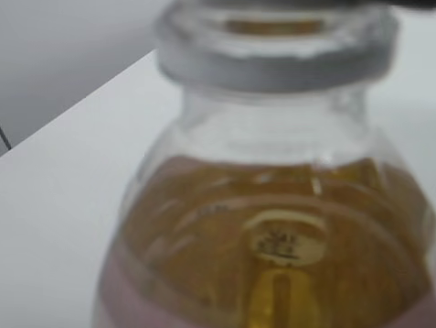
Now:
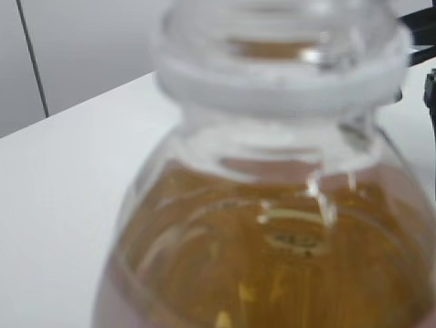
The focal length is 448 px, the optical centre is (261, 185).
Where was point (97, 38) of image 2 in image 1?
[43, 58]
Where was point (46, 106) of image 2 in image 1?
[6, 140]
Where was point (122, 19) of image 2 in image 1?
[64, 33]
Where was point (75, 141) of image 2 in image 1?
[37, 170]
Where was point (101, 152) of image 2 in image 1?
[64, 176]
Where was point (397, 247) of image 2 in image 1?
[370, 215]
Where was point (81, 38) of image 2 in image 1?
[27, 62]
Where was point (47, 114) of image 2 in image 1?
[10, 146]
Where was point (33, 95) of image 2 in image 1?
out of view
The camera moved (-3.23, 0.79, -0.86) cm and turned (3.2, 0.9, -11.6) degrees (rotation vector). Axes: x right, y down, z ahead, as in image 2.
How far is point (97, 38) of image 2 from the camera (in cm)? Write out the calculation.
Match in image 1: (43, 58)
Lens distortion: small
Without the rotation = (43, 58) rotated by (-3.2, -0.9, 11.6) degrees = (65, 42)
Shift in x = 65 − 97 = -32 px
Pixels from centre = 65 − 261 = -196 px
Depth = (focal length × move right − pixels from centre × move ahead) ÷ shift = (448 × (-3.23) − (-196) × (-0.86)) ÷ (-32) = (-1447.04 − 168.56) ÷ (-32) = -1615.6 ÷ (-32) = 50.5 cm
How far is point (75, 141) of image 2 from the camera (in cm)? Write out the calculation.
Match in image 1: (37, 170)
Lens distortion: small
Without the rotation = (37, 170) rotated by (-3.2, -0.9, 11.6) degrees = (34, 149)
Shift in x = 34 − 75 = -41 px
Pixels from centre = 34 − 261 = -227 px
Depth = (focal length × move right − pixels from centre × move ahead) ÷ shift = (448 × (-3.23) − (-227) × (-0.86)) ÷ (-41) = (-1447.04 − 195.22) ÷ (-41) = -1642.26 ÷ (-41) = 40.1 cm
